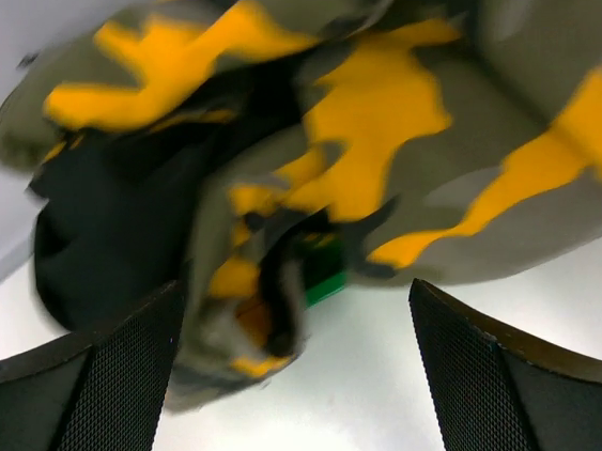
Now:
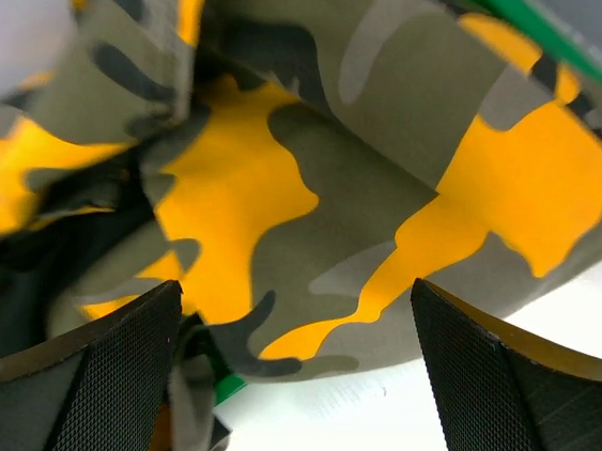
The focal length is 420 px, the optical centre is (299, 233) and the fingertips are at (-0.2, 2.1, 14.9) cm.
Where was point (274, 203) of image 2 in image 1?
[412, 120]
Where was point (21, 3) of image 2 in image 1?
out of view
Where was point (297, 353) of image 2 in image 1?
[399, 258]
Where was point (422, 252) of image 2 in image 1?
[526, 177]
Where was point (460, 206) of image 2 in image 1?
[566, 141]
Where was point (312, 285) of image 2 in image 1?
[427, 198]
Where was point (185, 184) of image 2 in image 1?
[335, 95]
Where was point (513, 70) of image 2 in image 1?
out of view
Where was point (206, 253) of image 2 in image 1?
[346, 156]
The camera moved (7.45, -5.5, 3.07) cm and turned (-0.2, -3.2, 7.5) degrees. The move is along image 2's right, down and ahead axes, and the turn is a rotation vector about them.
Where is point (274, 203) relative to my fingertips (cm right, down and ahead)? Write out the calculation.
Match in image 1: (412, 120)
Lens distortion: small
Without the rotation = (412, 120) rotated by (0.2, 3.2, -7.5) degrees = (421, 101)
Disparity in x = 421 - 274 = 147 px
Pixels from centre = 421 - 299 = 122 px
Depth = (focal length * move right - pixels from centre * move ahead) / disparity = (420 * 7.45 - 122 * 3.07) / 147 = (3129 - 374.54) / 147 = 2754.46 / 147 = 18.7 cm
Right of the camera = (x - centre x) * depth / focal length = (274 - 299) * 18.7 / 420 = -1.1 cm
Down from the camera = (y - centre y) * depth / focal length = (203 - 233) * 18.7 / 420 = -1.3 cm
From the fingertips = (right, down, depth) - fingertips = (-1.1, -1.3, 18.7) - (-0.2, 2.1, 14.9) = (-0.9, -3.4, 3.8) cm
Would closing now pinch that exact spot? no
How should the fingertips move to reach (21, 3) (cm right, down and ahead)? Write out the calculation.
Match in image 1: out of view, so can't triangulate
Estimated depth ~ 24.6 cm
Right of the camera ~ -16.5 cm
Down from the camera ~ -13.6 cm
From the fingertips = (right, down, depth) - fingertips = (-16.5, -13.6, 24.6) - (-0.2, 2.1, 14.9) = (-16.3, -15.7, 9.7) cm
Would closing now pinch that exact spot? no
